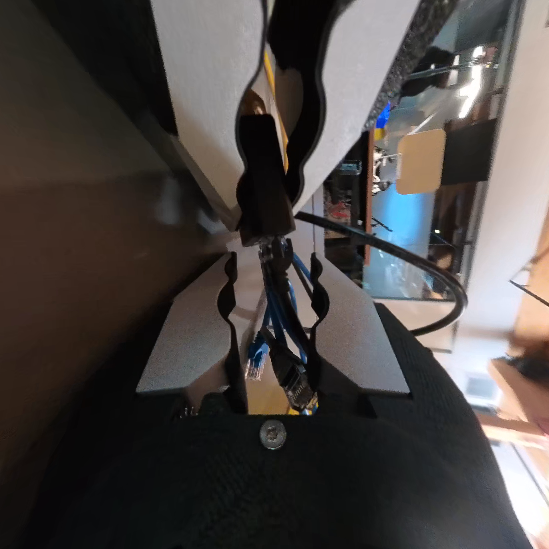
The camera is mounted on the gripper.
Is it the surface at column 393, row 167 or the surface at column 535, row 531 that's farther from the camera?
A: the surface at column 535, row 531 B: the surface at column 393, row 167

A

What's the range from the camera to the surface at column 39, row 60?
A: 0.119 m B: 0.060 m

B

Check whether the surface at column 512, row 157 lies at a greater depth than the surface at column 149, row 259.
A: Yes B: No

A

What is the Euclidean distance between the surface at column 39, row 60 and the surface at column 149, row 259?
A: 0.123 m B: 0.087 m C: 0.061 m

C

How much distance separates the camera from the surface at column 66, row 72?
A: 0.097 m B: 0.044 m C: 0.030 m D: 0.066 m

D

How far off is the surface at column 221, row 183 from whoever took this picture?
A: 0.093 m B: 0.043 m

A

